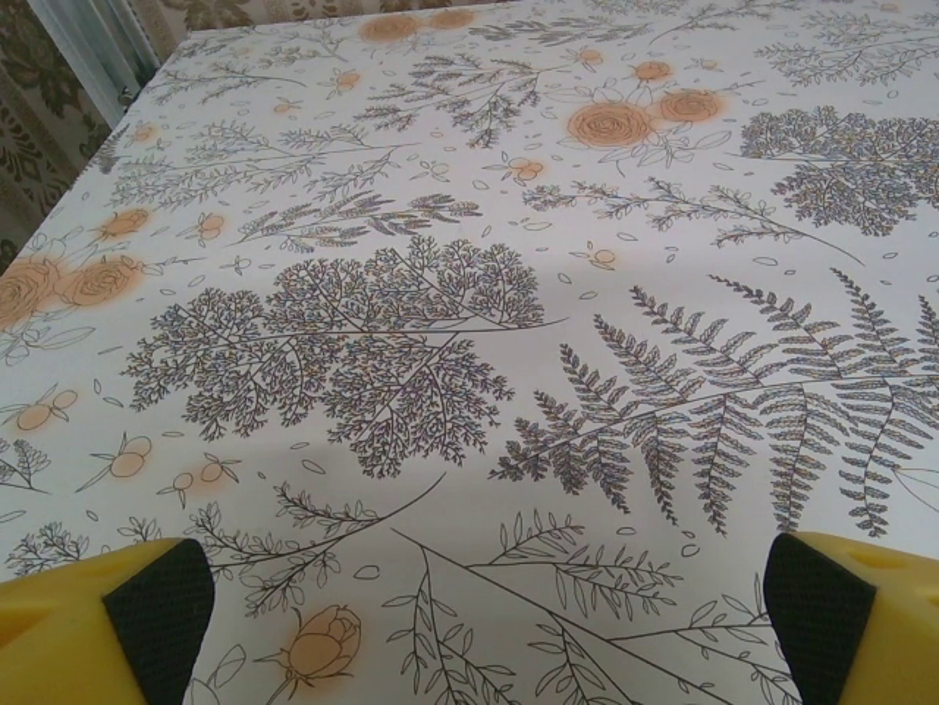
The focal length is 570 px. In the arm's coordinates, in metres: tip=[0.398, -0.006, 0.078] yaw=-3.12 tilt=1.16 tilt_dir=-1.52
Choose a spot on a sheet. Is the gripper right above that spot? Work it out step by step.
Sheet: at (480, 319)
Spot straight below the gripper: (507, 655)
Gap right in the image ~ -0.006 m
Gap up in the image ~ 0.111 m
Image right, in the arm's axes = (cos(yaw), sin(yaw)) = (cos(-3.12), sin(-3.12)) = (-1.000, -0.022)
Image up, in the arm's axes = (-sin(yaw), cos(yaw)) = (0.022, -1.000)
Move = gap right * image right + gap up * image up = -0.006 * (-1.000, -0.022) + 0.111 * (0.022, -1.000) = (0.008, -0.111) m
Target = tip + move = (0.398, -0.006) + (0.008, -0.111) = (0.406, -0.117) m
Length of the move = sqrt(0.008**2 + (-0.111)**2) = 0.111 m
Lined up (within 0.02 m)? 0.111 >= 0.02, so no
